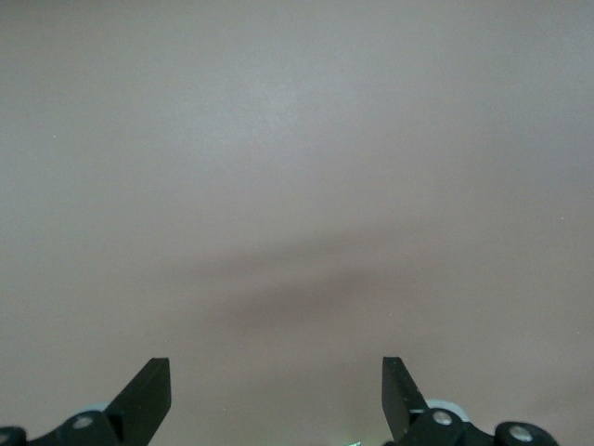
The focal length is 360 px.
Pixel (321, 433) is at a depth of 67.1 cm.
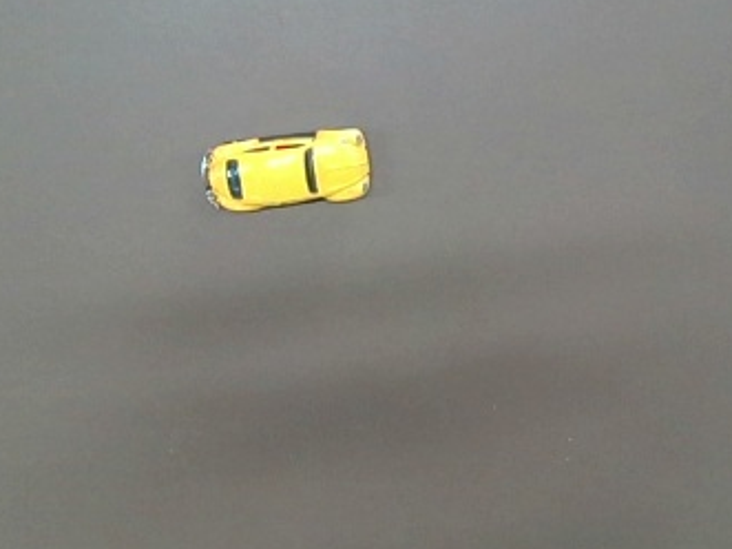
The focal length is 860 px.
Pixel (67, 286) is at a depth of 59.8 cm.
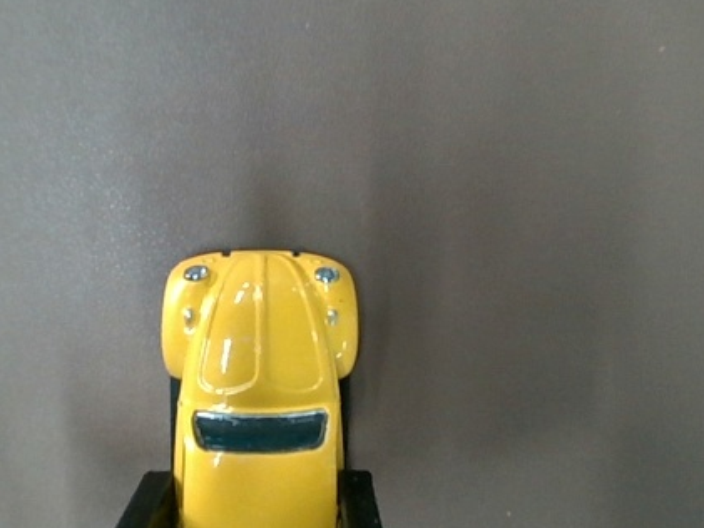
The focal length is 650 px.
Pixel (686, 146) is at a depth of 18.1 cm.
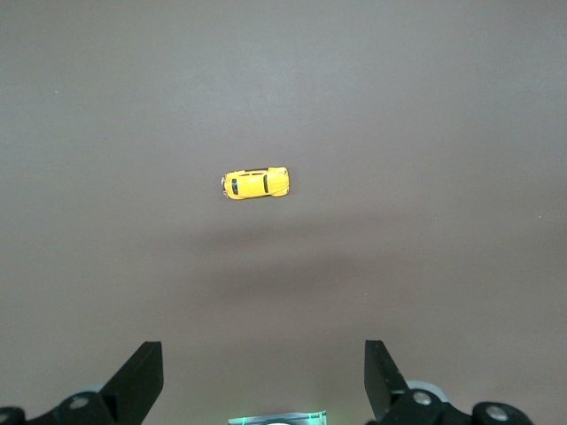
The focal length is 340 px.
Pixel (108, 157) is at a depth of 55.9 cm.
